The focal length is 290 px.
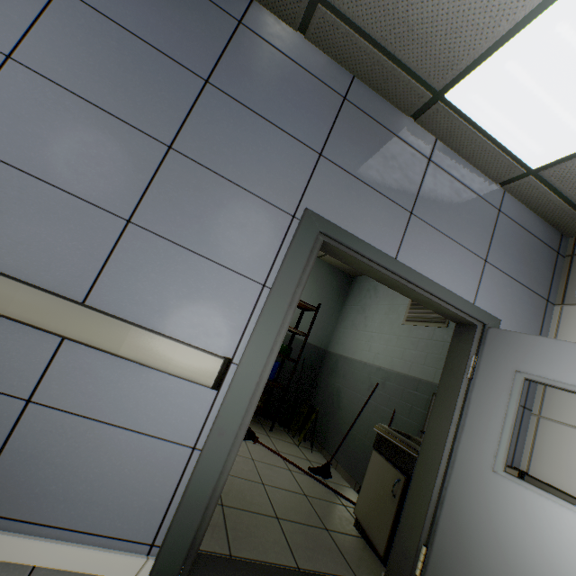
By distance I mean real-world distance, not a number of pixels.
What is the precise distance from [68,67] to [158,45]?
0.50 m

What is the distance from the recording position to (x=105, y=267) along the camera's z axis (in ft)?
4.90

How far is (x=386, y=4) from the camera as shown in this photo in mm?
1626

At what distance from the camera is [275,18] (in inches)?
75.2

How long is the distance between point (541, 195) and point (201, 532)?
136 inches

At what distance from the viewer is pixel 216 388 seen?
1.59 metres

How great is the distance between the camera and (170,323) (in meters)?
1.58

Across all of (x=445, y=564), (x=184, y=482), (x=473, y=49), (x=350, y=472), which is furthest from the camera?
(x=350, y=472)

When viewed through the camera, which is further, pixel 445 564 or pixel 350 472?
pixel 350 472

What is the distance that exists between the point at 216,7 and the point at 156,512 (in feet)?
9.59

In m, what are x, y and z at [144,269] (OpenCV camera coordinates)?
(-0.77, -0.10, 1.55)

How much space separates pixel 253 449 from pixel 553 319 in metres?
3.51

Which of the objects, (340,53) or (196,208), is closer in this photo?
(196,208)

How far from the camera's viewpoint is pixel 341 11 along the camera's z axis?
1.74 metres

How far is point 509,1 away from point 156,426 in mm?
2798

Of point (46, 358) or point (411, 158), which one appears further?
point (411, 158)

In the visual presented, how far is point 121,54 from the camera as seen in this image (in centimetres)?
159

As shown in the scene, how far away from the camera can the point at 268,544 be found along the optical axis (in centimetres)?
206

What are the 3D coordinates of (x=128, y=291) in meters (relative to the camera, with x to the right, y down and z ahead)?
(-0.84, 0.02, 1.52)

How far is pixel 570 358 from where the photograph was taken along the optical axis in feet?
6.01

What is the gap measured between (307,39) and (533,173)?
1.99 m

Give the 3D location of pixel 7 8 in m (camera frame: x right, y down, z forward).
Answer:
(-1.40, -1.39, 1.43)

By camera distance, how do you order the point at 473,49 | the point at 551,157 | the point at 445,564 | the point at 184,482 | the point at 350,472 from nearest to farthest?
the point at 184,482
the point at 473,49
the point at 445,564
the point at 551,157
the point at 350,472
